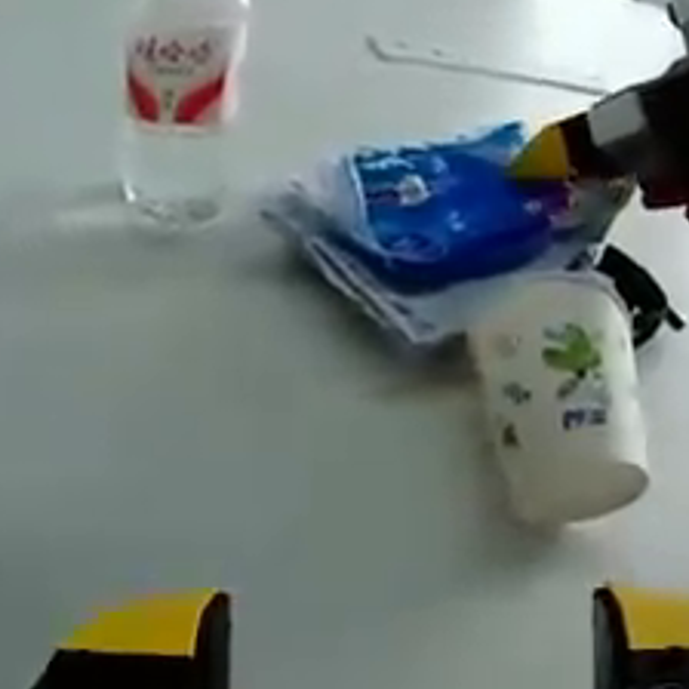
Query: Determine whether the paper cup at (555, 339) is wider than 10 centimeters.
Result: no
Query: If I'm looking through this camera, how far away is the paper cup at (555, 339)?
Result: 23.1 centimeters
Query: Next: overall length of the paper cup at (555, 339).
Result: 9.1 centimeters
